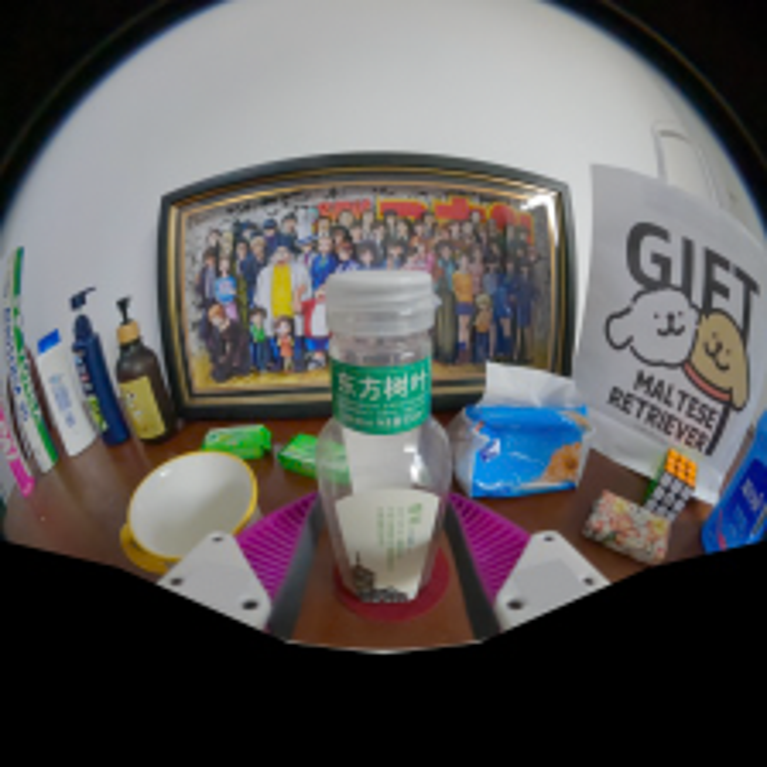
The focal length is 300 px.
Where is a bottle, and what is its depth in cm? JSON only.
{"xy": [385, 467], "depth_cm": 10.8}
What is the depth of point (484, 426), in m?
0.243
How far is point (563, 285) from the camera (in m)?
0.356
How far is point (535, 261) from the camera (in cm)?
35.9
